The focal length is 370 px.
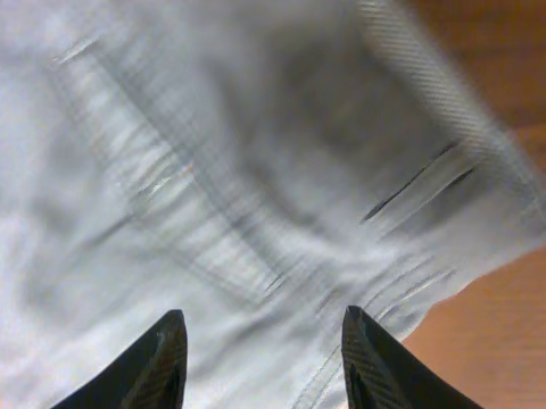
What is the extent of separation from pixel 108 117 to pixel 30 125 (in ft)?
0.14

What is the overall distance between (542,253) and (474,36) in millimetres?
120

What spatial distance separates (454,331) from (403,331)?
1.13 inches

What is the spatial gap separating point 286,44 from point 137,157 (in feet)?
0.31

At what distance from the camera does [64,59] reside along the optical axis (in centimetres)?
18.2

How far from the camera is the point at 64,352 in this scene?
8.00 inches

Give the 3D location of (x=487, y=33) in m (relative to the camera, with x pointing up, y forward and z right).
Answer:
(0.085, 0.185, 0.106)

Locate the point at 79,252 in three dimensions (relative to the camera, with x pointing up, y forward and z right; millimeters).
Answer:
(-26, 195, -105)

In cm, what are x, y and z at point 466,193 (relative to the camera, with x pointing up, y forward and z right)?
(0.6, 19.6, 10.2)

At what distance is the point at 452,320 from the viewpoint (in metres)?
0.21

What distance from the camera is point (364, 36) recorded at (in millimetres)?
183

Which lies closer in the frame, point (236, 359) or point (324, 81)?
point (324, 81)

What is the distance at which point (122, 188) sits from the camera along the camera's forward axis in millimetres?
191

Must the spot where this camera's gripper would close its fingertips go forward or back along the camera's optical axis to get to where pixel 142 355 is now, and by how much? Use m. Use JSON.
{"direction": "back", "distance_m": 0.027}

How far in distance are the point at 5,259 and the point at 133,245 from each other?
0.07 metres

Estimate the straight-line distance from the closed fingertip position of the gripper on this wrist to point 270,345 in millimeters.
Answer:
119

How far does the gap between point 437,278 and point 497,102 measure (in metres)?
0.10

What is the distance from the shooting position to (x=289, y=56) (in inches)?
7.23

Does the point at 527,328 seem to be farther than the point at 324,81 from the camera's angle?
Yes

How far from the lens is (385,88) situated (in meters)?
0.19

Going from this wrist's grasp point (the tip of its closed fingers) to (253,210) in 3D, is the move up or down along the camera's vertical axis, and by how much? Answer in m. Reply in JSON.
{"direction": "up", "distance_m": 0.031}

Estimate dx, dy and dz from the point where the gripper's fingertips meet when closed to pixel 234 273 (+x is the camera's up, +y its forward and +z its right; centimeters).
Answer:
(-0.3, 10.4, -1.7)

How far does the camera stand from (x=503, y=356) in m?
0.21

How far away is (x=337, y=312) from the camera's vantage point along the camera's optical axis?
20.3cm
